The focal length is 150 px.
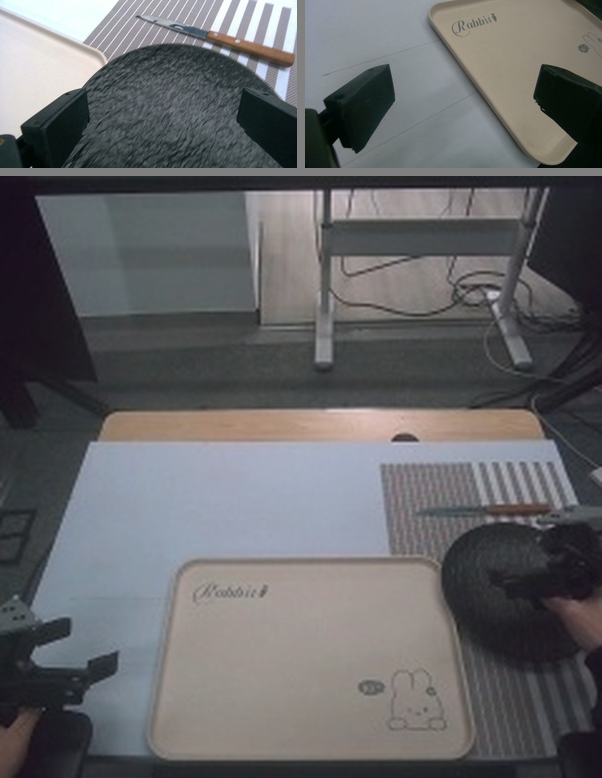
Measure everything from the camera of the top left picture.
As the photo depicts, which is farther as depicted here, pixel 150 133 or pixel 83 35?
pixel 83 35

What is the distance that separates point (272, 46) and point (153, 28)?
157mm

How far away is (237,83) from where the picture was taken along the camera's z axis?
0.154 metres

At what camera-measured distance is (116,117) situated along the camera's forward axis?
0.152 metres

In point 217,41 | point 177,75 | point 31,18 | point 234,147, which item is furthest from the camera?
point 31,18

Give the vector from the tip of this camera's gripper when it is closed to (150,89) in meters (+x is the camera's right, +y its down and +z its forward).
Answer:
(-0.006, -0.001, 0.051)

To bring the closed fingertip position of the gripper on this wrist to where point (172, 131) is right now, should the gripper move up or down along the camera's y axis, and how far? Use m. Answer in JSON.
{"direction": "down", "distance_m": 0.040}

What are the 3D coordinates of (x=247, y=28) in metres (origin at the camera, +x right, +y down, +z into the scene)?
(0.137, -0.075, 0.208)

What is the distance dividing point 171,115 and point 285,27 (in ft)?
0.663

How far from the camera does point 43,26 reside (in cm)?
21.9

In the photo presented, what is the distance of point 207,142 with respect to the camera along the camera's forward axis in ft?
0.460

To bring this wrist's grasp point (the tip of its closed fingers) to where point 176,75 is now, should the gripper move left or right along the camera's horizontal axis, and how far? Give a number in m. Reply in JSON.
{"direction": "right", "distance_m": 0.023}

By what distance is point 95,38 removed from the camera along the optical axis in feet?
0.712

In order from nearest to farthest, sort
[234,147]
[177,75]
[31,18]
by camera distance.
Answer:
[234,147] < [177,75] < [31,18]

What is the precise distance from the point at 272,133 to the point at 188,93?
0.091 meters

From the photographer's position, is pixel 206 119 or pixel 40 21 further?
pixel 40 21

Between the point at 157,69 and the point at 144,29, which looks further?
the point at 144,29

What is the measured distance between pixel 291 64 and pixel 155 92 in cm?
15.4

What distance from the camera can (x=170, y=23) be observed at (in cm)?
22.1

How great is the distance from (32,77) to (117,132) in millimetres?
140

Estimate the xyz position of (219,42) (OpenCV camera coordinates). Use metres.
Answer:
(0.089, -0.052, 0.191)

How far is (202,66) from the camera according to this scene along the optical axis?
0.545 ft

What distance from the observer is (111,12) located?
239mm

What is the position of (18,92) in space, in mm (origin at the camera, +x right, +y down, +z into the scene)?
(-160, 11, 186)

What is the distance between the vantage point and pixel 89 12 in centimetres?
24.1

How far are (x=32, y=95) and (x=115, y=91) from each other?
10.9 centimetres

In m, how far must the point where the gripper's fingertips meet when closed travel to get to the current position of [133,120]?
0.055
